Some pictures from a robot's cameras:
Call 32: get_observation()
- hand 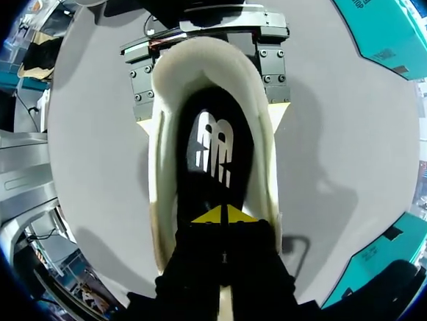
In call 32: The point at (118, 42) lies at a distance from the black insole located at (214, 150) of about 9 in.
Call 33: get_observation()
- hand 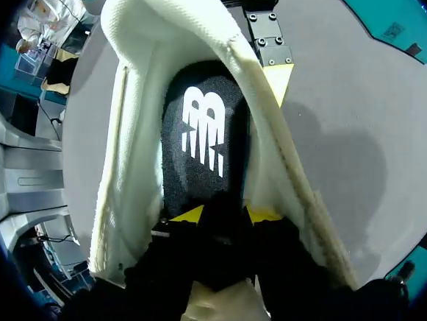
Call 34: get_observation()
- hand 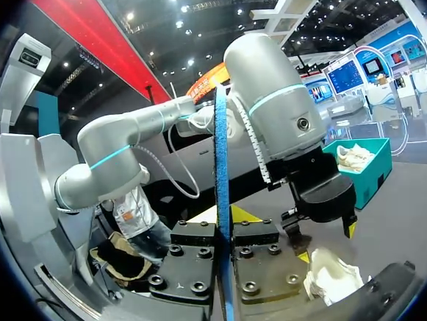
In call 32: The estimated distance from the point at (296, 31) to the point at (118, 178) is 12 in.
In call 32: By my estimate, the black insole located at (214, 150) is 5 in from the camera.
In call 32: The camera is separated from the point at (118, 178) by 7 in.
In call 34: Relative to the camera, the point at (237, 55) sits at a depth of 7 in.
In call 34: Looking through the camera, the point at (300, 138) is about 6 in away.
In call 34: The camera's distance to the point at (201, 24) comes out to 155 in.
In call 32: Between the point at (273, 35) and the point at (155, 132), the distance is 4 in.
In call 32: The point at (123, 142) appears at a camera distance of 7 in.
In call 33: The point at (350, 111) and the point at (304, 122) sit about 2 in from each other.
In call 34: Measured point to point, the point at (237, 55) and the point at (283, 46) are 322 in apart.
